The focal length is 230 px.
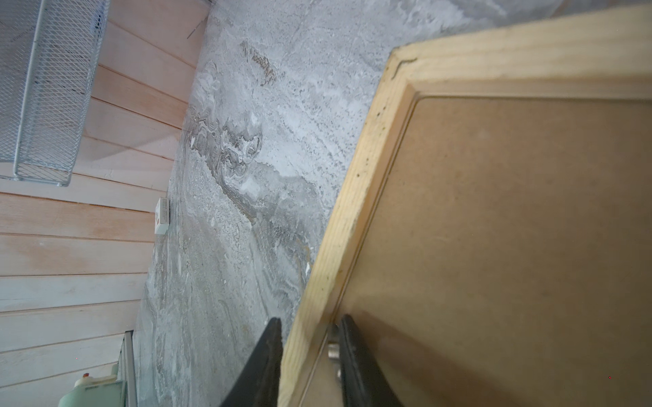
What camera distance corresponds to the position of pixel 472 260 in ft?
0.237

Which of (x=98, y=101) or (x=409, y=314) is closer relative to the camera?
(x=409, y=314)

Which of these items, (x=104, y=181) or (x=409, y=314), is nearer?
(x=409, y=314)

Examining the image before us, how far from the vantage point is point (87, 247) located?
456mm

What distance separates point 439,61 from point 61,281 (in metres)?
0.673

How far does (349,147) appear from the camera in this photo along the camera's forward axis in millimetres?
127

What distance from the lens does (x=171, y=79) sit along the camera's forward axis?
0.473 meters

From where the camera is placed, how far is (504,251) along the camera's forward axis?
67 mm

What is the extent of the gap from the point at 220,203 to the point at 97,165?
0.370m

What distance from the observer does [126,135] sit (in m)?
0.452

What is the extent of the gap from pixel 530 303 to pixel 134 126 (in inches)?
23.31

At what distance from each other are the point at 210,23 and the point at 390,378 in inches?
20.68

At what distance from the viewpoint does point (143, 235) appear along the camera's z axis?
1.679ft

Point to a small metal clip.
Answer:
(332, 349)

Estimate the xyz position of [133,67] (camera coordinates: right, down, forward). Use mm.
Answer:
(-335, -236, 433)

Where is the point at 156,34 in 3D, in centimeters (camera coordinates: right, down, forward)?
(-29.7, -29.9, 44.0)

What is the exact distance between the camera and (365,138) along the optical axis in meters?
0.101

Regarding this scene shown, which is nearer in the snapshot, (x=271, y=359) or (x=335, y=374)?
(x=271, y=359)
